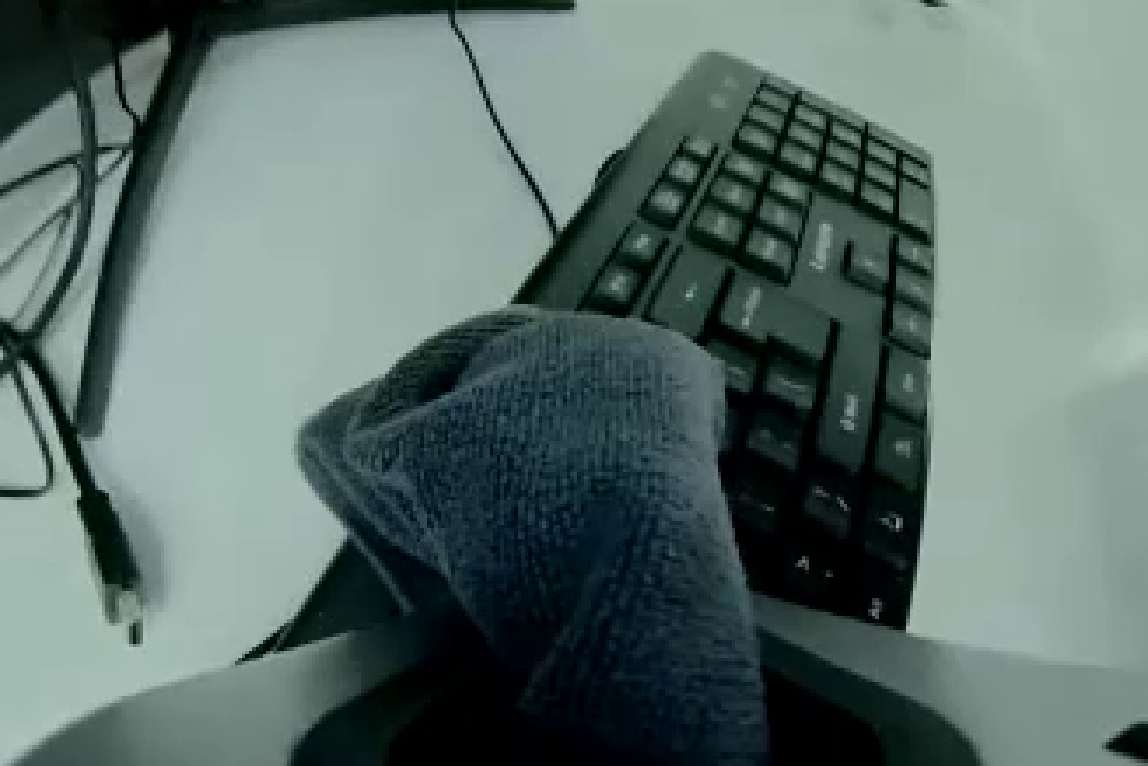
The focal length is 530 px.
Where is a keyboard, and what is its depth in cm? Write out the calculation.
Location: (757, 222)
Endpoints: (571, 224), (928, 417)
Size in the image = √((928 − 571)² + (417 − 224)²) = 406 px
Real size ≈ 13.2 cm
Depth = focal length × real size / size in the image = 530 × 13.2 / 406 = 17.2 cm
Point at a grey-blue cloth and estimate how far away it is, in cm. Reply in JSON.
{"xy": [523, 473], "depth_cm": 7.6}
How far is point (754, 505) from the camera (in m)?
0.127
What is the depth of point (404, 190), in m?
0.197
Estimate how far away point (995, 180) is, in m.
0.274
